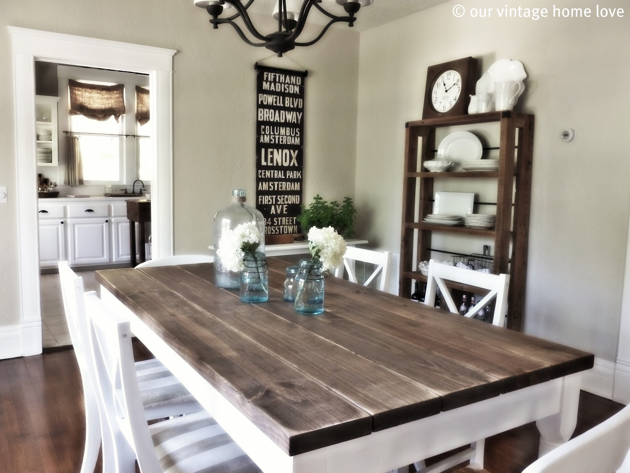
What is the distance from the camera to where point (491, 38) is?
11.3ft

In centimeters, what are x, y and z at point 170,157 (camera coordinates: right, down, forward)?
(-103, -57, 382)

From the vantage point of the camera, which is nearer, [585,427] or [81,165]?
[585,427]

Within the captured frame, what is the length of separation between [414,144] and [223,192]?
1.47 m

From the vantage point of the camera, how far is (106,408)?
1486 mm

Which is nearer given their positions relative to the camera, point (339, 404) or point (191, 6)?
point (339, 404)

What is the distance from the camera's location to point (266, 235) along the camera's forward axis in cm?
431

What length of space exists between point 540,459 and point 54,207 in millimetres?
6139

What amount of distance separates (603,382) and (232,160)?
2.86 meters

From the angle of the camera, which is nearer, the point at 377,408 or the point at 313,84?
the point at 377,408

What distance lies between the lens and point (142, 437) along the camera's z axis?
126 centimetres

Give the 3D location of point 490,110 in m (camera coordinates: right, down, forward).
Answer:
(1.07, -0.77, 3.26)

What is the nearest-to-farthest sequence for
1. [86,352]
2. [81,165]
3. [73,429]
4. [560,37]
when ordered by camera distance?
[86,352], [73,429], [560,37], [81,165]

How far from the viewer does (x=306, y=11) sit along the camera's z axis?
1991 mm

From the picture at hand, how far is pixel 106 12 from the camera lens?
3.51 m

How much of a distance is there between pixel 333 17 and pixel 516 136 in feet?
5.64

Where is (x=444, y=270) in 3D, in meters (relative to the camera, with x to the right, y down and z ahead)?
(0.54, 0.14, 2.23)

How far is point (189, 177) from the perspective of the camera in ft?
12.9

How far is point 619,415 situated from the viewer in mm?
794

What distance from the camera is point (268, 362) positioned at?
128 cm

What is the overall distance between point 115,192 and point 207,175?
3.56 meters

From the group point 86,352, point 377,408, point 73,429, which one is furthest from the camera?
point 73,429

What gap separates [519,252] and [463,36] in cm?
153
